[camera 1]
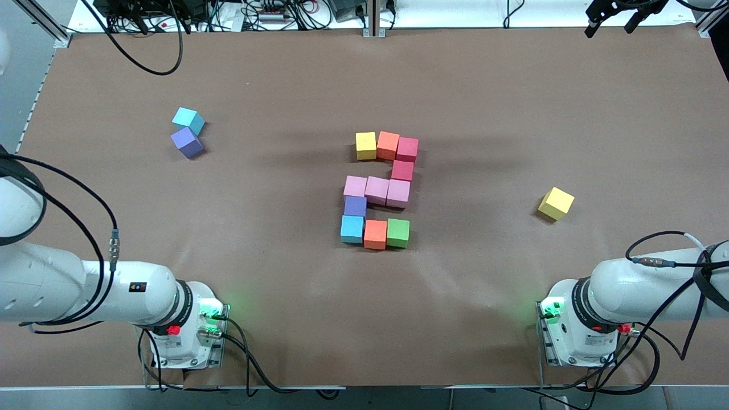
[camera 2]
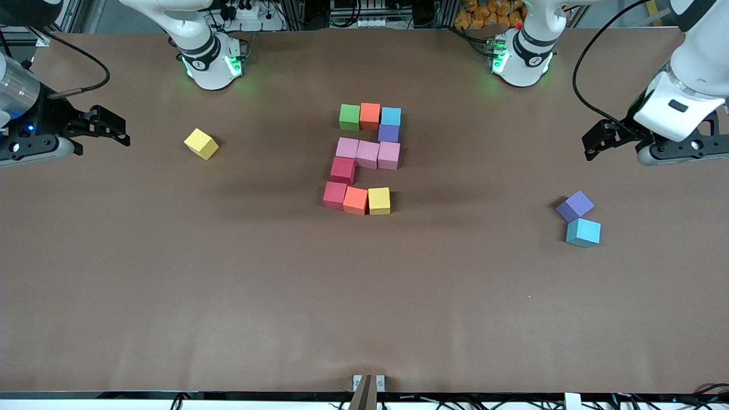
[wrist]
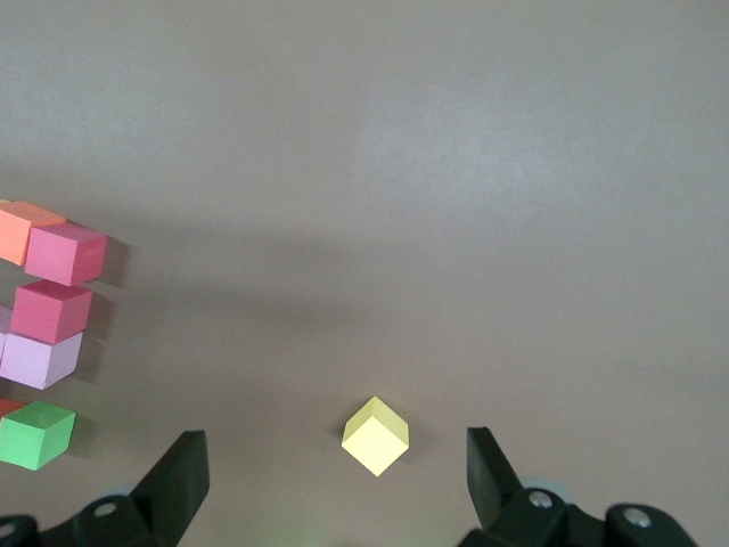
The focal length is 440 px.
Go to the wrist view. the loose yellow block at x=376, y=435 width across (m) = 0.08
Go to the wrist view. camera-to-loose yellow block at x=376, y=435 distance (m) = 0.56
